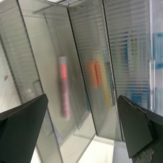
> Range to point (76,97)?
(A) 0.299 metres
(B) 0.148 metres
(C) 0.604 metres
(A) 0.299 metres
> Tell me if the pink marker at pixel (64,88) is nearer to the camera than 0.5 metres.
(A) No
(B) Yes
(B) Yes
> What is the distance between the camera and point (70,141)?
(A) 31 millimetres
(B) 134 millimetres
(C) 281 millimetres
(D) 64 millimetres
(C) 281 millimetres
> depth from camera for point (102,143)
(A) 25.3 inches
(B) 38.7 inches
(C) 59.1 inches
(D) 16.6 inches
(D) 16.6 inches
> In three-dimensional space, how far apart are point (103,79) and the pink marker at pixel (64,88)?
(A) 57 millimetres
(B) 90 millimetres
(B) 90 millimetres
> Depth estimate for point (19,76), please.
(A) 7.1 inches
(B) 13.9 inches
(A) 7.1 inches
